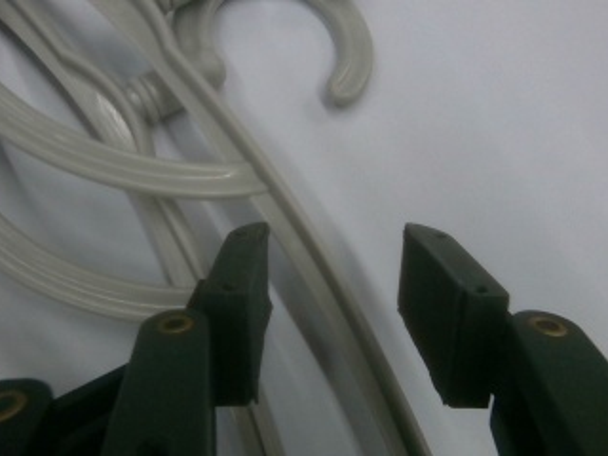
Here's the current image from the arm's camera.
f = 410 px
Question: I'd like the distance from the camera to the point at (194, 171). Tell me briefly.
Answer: Roughly 3.7 inches from the viewpoint.

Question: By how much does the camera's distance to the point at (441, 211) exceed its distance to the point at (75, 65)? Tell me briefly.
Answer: Around 0.9 inches deeper.

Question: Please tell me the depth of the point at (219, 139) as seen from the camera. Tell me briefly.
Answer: I'd estimate 4.5 inches.

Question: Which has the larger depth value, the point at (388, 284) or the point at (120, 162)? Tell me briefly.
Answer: That's the point at (388, 284).

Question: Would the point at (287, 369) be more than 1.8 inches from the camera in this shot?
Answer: Yep.

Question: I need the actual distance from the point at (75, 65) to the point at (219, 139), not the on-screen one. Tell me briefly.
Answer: Roughly 1.7 inches.

